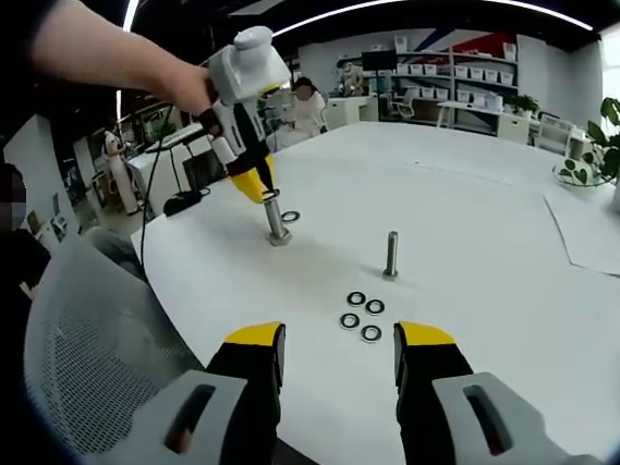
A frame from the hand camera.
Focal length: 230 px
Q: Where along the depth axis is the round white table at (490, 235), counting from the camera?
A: Somewhere near 0.26 m.
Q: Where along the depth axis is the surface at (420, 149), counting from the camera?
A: Somewhere near 0.61 m.
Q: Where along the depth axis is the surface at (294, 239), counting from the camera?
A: Somewhere near 0.34 m.
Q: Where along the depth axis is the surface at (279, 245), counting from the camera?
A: Somewhere near 0.33 m.
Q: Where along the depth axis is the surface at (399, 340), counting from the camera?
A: Somewhere near 0.09 m.
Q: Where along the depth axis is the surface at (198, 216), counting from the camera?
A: Somewhere near 0.48 m.
